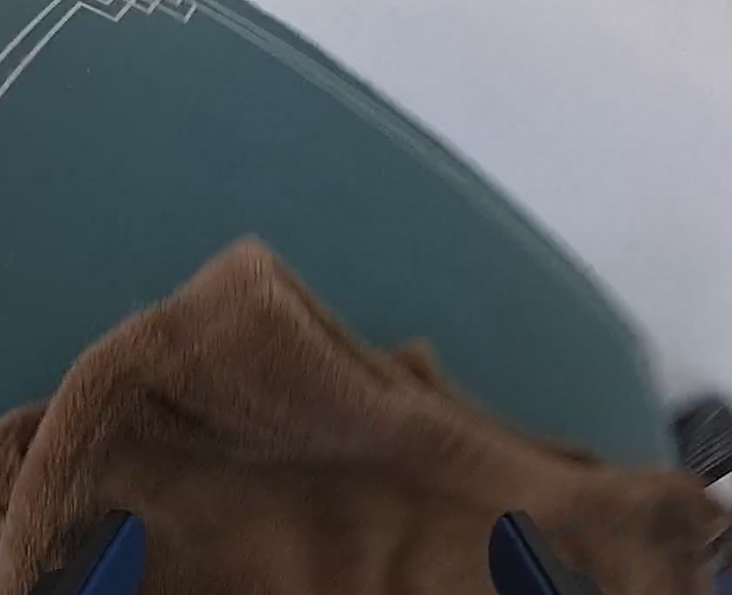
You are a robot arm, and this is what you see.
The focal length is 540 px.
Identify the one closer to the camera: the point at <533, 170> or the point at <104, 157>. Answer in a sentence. The point at <104, 157> is closest.
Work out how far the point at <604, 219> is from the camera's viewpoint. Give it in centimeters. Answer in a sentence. The camera is 49.2 centimeters from the point at <604, 219>.
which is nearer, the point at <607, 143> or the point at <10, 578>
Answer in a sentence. Pretty sure it's the point at <10, 578>.
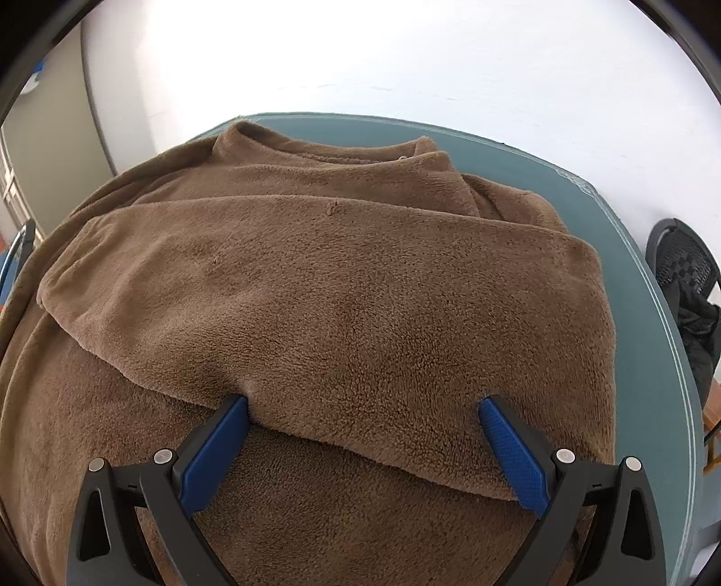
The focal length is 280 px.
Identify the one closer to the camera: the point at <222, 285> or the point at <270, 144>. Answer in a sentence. The point at <222, 285> is closest.
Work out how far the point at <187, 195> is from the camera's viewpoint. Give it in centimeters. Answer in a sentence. The camera is 22.9 centimeters from the point at <187, 195>.
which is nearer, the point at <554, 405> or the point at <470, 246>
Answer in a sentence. Pretty sure it's the point at <554, 405>.
